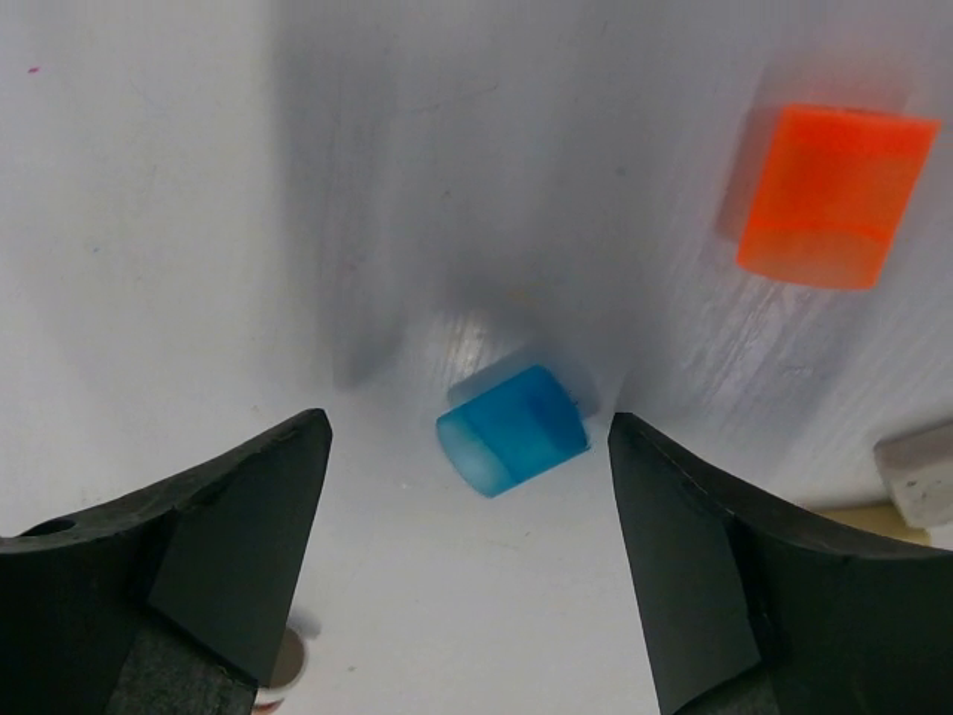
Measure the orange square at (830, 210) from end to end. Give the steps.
Real size: about 3.1 cm
Edge pixels: (808, 283), (862, 111)
Apparent size = sqrt((862 - 808)^2 + (283 - 111)^2) = 180 px
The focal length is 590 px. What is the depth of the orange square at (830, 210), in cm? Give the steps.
Distance = focal length * real size / apparent size = 590 * 3.1 / 180 = 10.2 cm
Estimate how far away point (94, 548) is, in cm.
6.6
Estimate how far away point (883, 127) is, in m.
0.10
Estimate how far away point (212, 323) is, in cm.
15.1
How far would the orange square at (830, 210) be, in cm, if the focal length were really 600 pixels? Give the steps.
Distance = focal length * real size / apparent size = 600 * 3.1 / 180 = 10.3 cm
